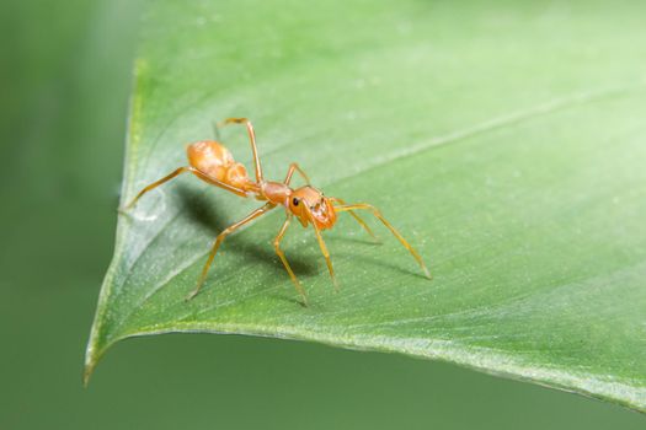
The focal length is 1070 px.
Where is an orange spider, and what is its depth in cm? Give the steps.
Location: (273, 194)
Edges: (180, 167), (428, 273)
Size in pixels = sqrt((428 - 180)^2 + (273 - 167)^2) = 270 px
True size: about 1.1 cm
Distance from the camera = focal length * true size / size in pixels = 1070 * 1.1 / 270 = 4.4 cm
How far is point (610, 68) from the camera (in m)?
0.052
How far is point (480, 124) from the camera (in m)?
0.048
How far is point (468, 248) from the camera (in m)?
0.043
